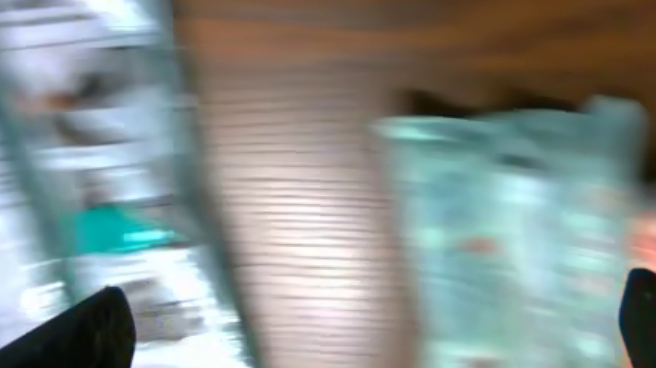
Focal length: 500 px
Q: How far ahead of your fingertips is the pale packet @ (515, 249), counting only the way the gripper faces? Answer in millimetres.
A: 93
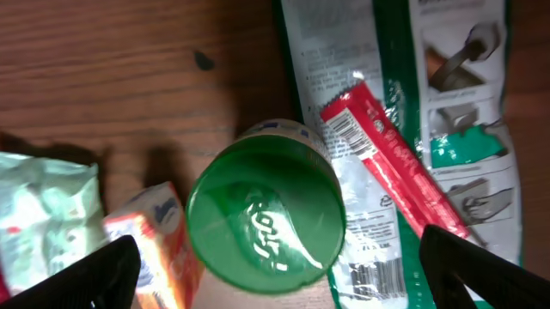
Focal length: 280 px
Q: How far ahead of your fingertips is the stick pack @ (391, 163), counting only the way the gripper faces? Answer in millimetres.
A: 79
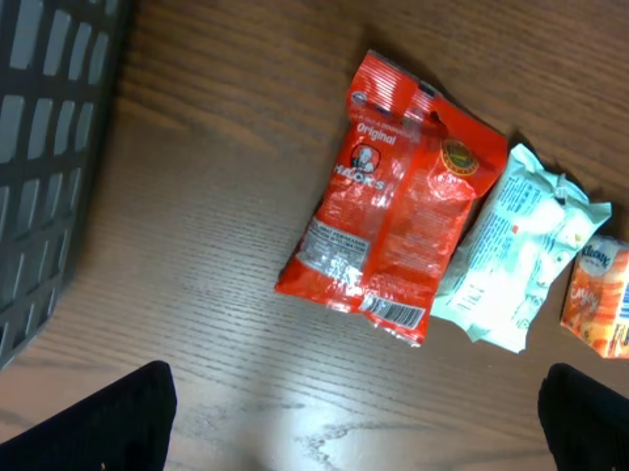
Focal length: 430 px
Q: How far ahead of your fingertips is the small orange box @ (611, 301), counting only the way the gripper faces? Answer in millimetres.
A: 158
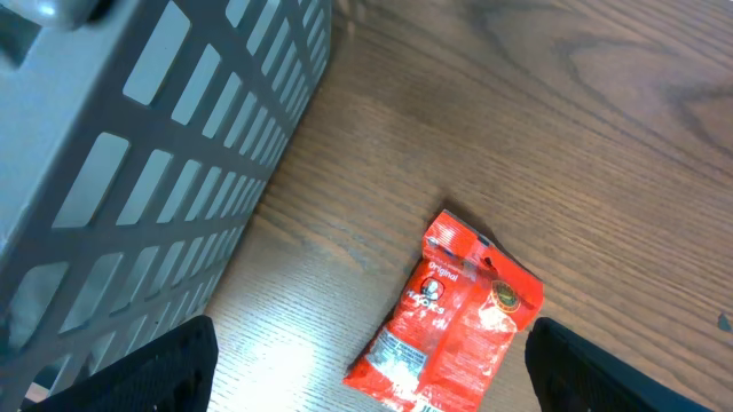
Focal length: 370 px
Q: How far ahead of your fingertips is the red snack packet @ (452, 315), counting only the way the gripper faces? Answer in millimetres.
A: 153
